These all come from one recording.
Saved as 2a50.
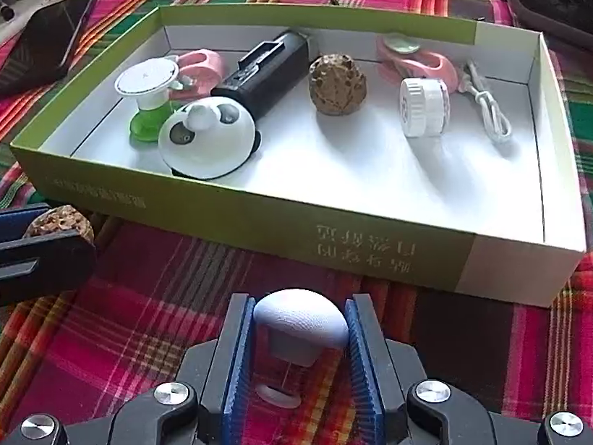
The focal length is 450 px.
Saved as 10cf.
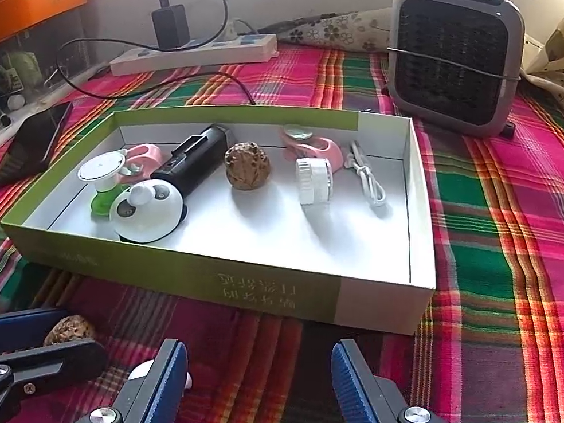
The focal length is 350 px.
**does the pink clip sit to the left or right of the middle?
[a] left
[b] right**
[a]

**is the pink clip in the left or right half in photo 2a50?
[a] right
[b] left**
[b]

